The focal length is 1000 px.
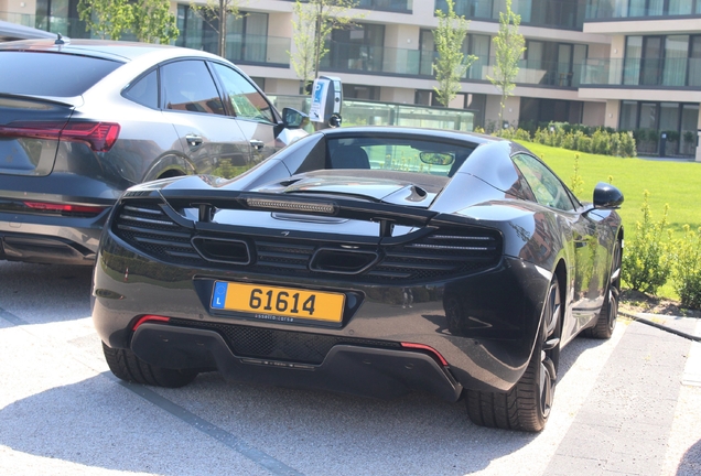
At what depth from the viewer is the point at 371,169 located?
5.14 m

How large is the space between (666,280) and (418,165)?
170 inches

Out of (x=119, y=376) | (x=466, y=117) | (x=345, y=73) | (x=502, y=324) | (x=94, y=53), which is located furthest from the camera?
(x=345, y=73)

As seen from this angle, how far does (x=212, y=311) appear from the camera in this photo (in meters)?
4.09

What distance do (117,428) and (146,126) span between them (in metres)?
2.92

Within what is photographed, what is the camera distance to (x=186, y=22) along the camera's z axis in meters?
46.6

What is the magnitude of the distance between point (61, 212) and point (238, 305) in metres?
2.57

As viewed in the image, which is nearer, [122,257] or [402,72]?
[122,257]

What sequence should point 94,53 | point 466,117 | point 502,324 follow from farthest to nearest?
point 466,117 > point 94,53 > point 502,324

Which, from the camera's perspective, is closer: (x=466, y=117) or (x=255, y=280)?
(x=255, y=280)

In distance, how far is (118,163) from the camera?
6.35 m

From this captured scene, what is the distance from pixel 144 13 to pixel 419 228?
1955 cm

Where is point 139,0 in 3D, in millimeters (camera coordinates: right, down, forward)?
(-4826, -5431, 22781)

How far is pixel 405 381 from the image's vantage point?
4055 millimetres

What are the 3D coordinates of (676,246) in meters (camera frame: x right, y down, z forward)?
(2.96, 0.08, 9.05)

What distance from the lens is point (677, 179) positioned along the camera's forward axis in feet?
84.5

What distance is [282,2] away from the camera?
160 feet

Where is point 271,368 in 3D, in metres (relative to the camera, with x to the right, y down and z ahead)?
(-0.33, 0.55, 4.17)

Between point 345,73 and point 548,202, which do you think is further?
point 345,73

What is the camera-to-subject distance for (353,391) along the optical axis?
4.12 metres

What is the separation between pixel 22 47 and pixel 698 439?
207 inches

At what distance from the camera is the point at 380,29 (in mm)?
53656

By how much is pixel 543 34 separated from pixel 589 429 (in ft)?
175
